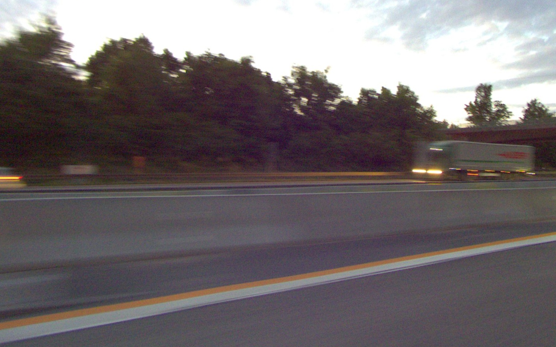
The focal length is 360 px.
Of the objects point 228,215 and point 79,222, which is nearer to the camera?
point 79,222

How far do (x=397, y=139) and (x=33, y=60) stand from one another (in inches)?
1562

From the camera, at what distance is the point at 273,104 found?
4603cm

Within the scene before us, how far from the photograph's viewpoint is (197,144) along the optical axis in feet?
113

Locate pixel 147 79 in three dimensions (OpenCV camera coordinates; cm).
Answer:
(-1163, -818, 3306)

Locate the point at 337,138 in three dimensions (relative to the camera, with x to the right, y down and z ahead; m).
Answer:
(7.06, -3.99, 42.25)

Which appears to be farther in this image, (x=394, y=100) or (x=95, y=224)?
(x=394, y=100)

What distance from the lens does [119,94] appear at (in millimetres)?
38087

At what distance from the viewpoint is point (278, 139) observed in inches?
1658

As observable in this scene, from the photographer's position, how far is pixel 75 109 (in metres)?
30.5

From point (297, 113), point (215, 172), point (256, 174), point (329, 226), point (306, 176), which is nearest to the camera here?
point (329, 226)

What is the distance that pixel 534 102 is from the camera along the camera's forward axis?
69.7m

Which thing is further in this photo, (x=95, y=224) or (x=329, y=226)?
(x=329, y=226)

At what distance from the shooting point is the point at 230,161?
36.4 metres

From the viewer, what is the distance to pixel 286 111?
43073 mm

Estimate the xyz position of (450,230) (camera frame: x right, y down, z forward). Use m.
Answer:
(3.74, 1.19, 7.73)

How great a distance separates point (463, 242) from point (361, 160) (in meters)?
39.1

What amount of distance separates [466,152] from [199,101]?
29.0 metres

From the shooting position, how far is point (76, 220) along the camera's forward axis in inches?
195

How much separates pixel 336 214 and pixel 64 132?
96.1ft

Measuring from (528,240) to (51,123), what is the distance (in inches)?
1275

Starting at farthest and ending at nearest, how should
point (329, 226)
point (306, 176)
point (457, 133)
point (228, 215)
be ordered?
point (457, 133)
point (306, 176)
point (329, 226)
point (228, 215)

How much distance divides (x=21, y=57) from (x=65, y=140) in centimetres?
802
